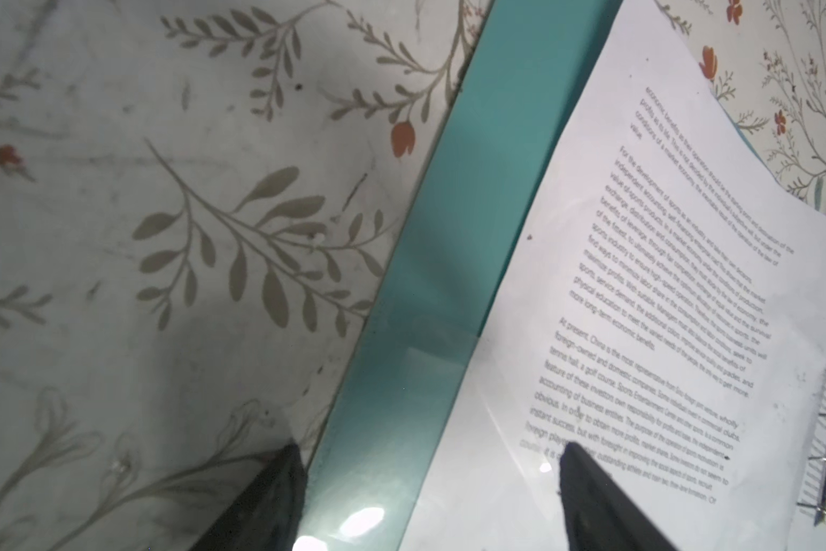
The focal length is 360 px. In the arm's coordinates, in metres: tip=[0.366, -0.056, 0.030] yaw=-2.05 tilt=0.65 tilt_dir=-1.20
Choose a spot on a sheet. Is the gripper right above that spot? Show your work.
Sheet: at (655, 342)
Spot straight below the gripper: (400, 437)
Error right in the image ≈ 0.123 m
Error up in the image ≈ 0.015 m
Image right, in the arm's axes = (cos(yaw), sin(yaw)) = (cos(-2.05), sin(-2.05)) = (-0.461, -0.887)
Image up, in the arm's axes = (-sin(yaw), cos(yaw)) = (0.887, -0.461)
Move = error right × image right + error up × image up = 0.123 × (-0.461, -0.887) + 0.015 × (0.887, -0.461) = (-0.043, -0.116) m
Goal = tip + move = (0.366, -0.056) + (-0.043, -0.116) = (0.323, -0.172) m
Distance to move = √((-0.043)² + (-0.116)²) = 0.124 m
Lined up (within 0.02 m)? 0.124 ≥ 0.02, so no
